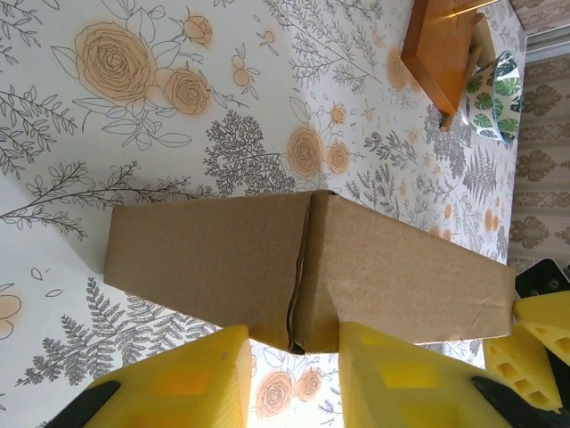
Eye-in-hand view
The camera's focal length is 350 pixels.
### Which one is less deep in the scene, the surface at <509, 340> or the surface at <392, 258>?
The surface at <392, 258>

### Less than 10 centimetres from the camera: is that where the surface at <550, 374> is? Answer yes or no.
No

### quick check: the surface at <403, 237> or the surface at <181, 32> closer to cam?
The surface at <403, 237>

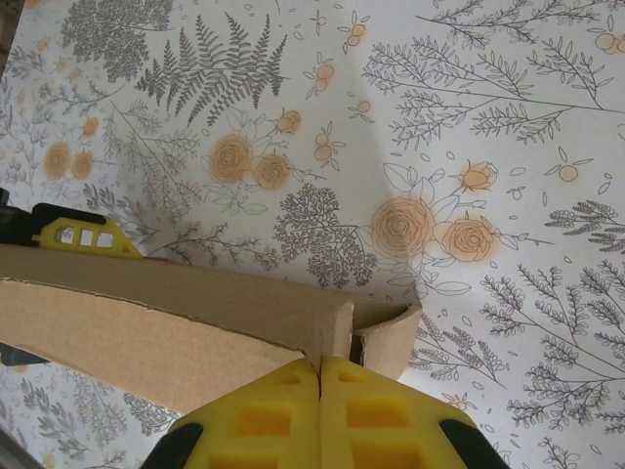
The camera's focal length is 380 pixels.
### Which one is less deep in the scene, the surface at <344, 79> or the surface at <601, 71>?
The surface at <601, 71>

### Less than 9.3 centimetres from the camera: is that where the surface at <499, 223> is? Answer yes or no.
No

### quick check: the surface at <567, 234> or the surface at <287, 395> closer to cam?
The surface at <287, 395>

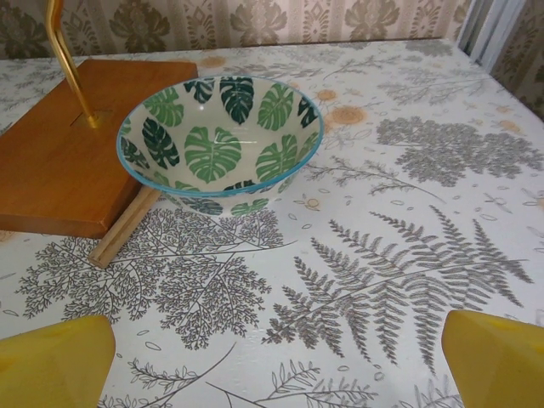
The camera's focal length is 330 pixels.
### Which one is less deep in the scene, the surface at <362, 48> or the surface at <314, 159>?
The surface at <314, 159>

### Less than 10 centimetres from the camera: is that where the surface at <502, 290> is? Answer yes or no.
No

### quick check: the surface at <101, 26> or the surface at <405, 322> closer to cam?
The surface at <405, 322>

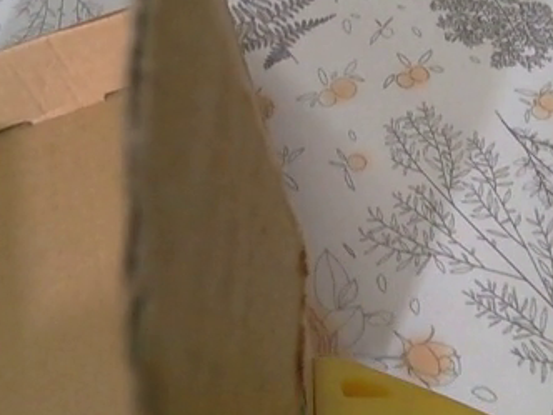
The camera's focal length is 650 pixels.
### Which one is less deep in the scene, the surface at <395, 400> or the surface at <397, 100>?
The surface at <395, 400>

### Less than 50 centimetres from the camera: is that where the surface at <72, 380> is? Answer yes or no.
Yes

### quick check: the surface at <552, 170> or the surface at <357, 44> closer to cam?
The surface at <552, 170>

